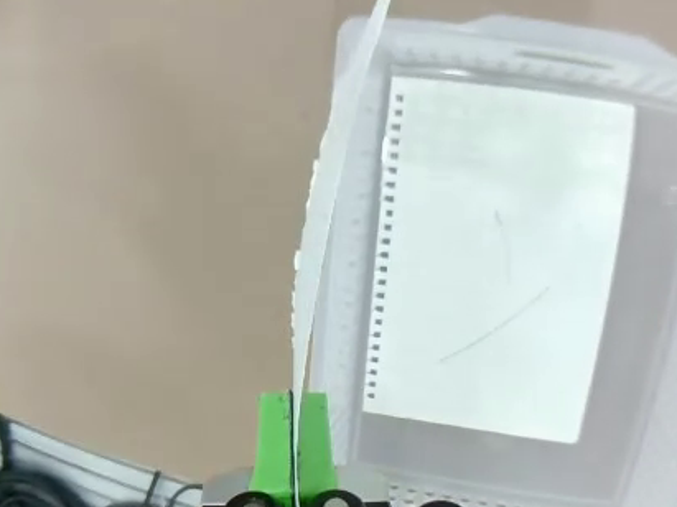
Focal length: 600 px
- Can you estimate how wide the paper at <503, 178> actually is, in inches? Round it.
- approximately 6 inches
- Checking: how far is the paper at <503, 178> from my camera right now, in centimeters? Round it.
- approximately 33 centimeters
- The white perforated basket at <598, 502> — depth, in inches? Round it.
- approximately 14 inches
